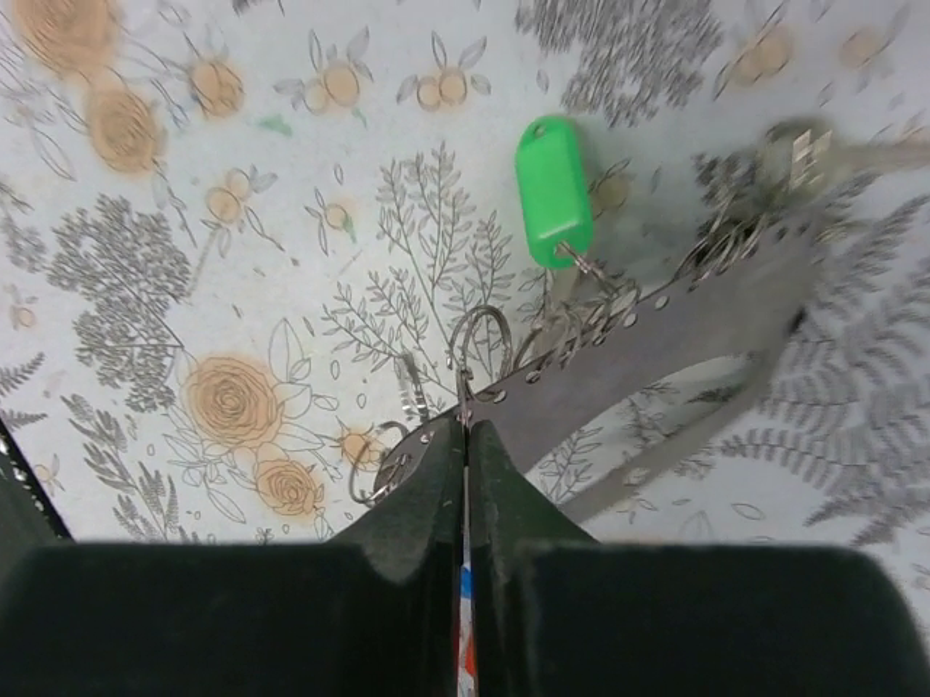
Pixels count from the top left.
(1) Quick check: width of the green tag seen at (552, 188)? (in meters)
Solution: Roughly 0.019 meters.
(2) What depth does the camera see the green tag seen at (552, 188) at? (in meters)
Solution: Roughly 0.186 meters.
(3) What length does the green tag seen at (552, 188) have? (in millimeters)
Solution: Roughly 47 millimeters.
